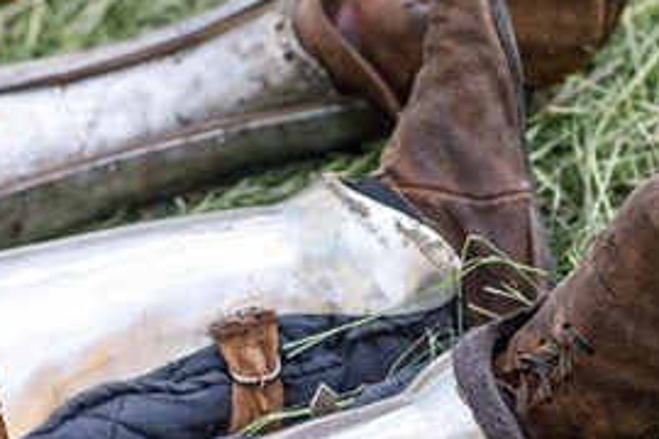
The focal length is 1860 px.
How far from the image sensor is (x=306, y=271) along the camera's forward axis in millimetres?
2317

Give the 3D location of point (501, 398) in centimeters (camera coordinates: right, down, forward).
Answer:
(20, 20, 211)

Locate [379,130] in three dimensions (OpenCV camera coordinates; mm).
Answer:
(76, -134, 2811)

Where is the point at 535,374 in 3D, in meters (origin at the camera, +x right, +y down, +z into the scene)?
(0.24, 0.18, 2.13)

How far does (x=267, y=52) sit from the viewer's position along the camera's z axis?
110 inches

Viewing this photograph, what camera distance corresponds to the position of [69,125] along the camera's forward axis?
273cm

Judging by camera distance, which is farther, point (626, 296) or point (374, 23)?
point (374, 23)

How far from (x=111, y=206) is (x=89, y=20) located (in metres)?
0.54

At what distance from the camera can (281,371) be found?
2266 millimetres

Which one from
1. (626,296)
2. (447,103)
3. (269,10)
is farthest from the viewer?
(269,10)

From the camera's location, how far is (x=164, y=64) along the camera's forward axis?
2.80 m

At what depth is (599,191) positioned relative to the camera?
2586mm

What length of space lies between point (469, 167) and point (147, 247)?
42 cm

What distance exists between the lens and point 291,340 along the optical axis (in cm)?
228

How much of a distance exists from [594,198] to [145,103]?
68 centimetres

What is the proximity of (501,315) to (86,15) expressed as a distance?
1.16 meters

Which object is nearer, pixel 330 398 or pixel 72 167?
pixel 330 398

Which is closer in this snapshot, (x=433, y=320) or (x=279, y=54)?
(x=433, y=320)

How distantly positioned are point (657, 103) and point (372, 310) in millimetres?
670

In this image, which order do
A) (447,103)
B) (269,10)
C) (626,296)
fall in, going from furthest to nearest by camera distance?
(269,10)
(447,103)
(626,296)

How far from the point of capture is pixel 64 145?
272cm

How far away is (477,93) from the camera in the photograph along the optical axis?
2373 mm
